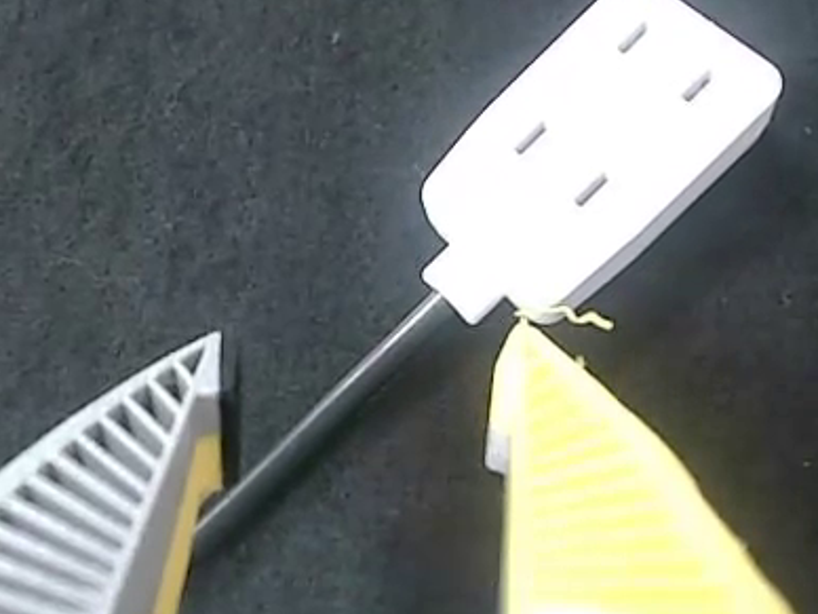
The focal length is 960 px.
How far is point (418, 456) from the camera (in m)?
0.153
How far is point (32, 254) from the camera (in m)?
0.184
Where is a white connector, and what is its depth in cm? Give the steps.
Position in the image: (646, 100)
Edge pixels: (444, 296), (719, 29)
Size in the image = √((719 - 444)² + (296 - 29)²) = 383 px
True size ≈ 5.6 cm
Distance = focal length × true size / size in the image = 960 × 5.6 / 383 = 14.0 cm
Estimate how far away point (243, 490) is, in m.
0.159
